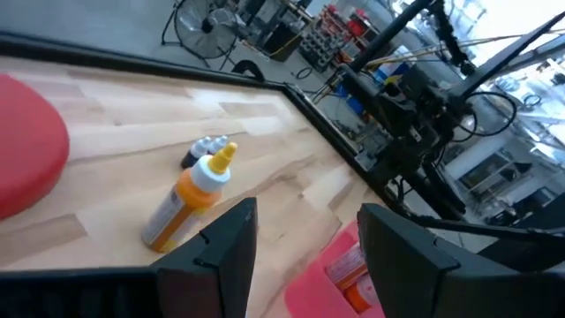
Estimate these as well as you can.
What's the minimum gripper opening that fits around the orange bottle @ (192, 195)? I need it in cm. 3.1 cm
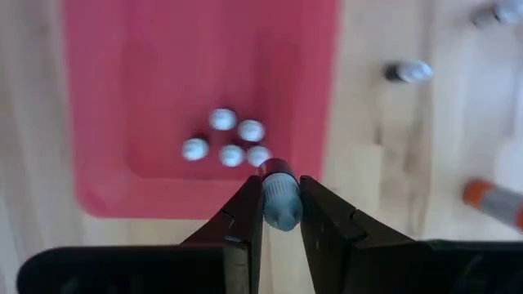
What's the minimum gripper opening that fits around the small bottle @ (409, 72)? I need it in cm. 1.9 cm
